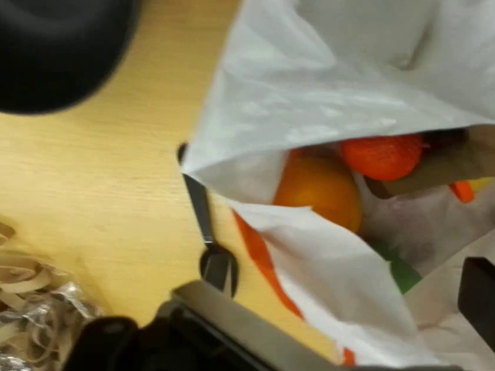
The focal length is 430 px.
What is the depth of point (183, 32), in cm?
28.9
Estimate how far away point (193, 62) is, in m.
0.30
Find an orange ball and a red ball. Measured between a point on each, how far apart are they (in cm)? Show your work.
Orange ball: at (322, 187), depth ≈ 27.7 cm
Red ball: at (381, 156), depth ≈ 24.4 cm
Difference across the image ≈ 3.3 cm
Depth difference = 27.7 - 24.4 = 3.3 cm
Distance = sqrt(difference across the image^2 + depth difference^2) = sqrt(3.3^2 + 3.3^2) = 4.7 cm
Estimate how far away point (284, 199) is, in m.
0.26
